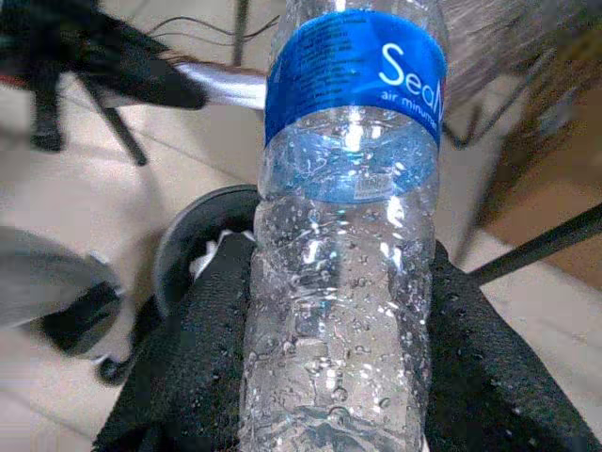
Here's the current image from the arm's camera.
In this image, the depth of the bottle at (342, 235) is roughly 74 mm.
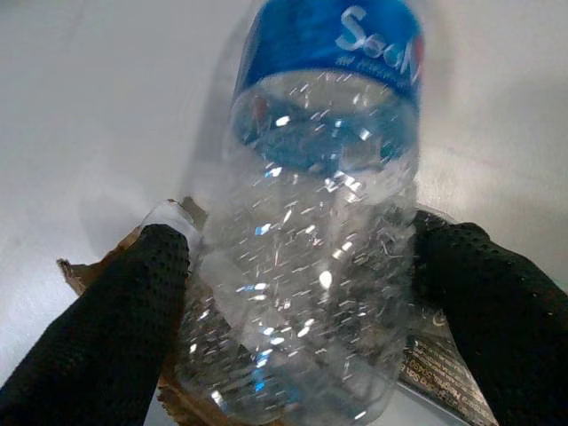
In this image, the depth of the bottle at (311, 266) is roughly 75 mm.
